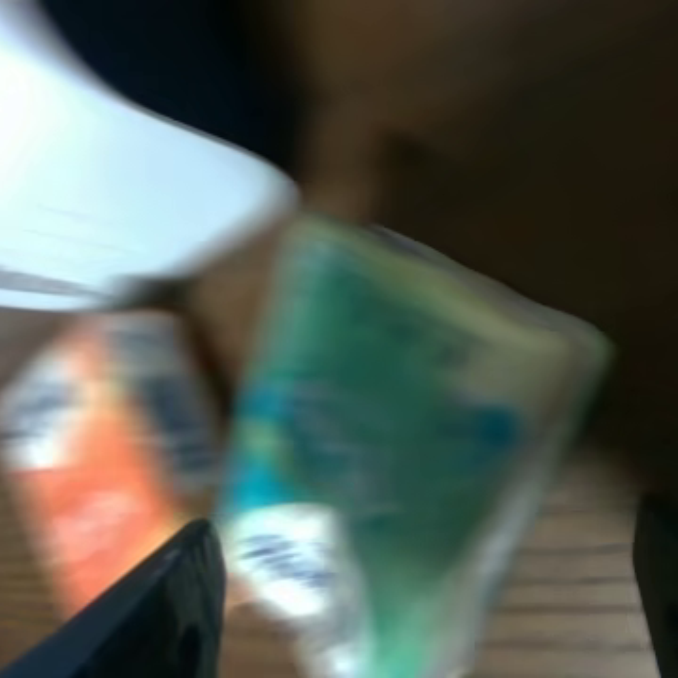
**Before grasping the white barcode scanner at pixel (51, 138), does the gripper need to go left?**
Yes.

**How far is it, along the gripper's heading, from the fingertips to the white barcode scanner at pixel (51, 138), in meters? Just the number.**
0.032

